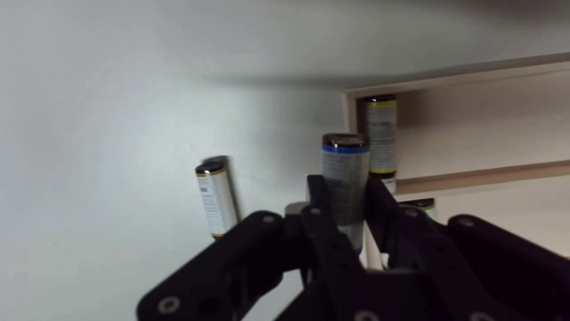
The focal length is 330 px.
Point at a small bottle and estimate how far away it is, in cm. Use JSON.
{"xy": [216, 199], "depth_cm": 26.6}
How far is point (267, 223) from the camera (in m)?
0.117
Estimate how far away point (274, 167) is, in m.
0.281
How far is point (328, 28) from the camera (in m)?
0.252
